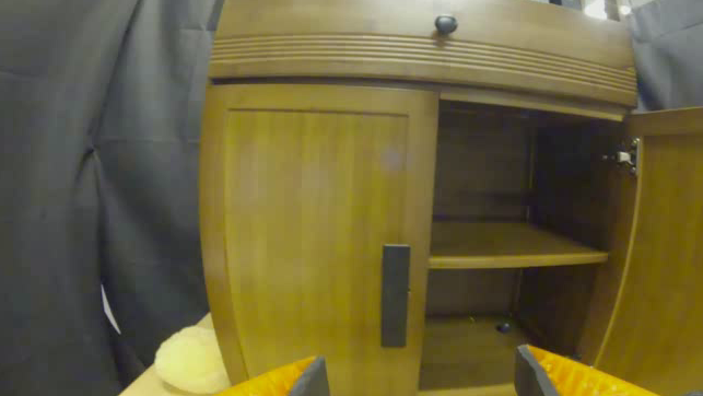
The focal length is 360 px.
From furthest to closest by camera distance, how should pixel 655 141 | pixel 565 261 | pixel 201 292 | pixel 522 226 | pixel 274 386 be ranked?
pixel 201 292 → pixel 522 226 → pixel 565 261 → pixel 655 141 → pixel 274 386

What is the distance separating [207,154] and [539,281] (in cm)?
67.1

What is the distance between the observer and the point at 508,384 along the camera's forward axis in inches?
19.14

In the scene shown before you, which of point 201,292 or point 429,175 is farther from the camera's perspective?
point 201,292

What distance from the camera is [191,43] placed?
1.029 meters

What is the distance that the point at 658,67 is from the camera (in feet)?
2.769

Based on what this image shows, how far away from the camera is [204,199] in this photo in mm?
422

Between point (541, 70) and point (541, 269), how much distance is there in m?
0.476

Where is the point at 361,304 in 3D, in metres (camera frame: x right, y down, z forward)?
(0.009, 0.153, 0.423)

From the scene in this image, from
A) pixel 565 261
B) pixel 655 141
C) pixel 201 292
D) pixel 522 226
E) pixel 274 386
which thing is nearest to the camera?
pixel 274 386

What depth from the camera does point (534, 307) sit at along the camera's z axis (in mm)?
657

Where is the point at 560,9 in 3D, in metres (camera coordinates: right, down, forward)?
(0.272, -0.295, 0.346)

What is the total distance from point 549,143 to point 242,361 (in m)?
0.719

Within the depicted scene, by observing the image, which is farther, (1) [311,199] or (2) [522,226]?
(2) [522,226]

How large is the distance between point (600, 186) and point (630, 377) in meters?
0.334

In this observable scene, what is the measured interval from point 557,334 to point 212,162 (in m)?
0.666

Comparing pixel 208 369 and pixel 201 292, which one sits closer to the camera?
pixel 208 369

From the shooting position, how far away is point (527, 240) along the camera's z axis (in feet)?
1.738

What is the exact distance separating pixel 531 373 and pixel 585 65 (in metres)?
0.430

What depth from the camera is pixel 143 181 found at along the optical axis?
990 mm

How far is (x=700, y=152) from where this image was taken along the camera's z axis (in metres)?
0.227

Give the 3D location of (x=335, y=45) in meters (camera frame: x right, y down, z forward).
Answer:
(-0.027, -0.211, 0.392)

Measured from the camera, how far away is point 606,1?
0.353m
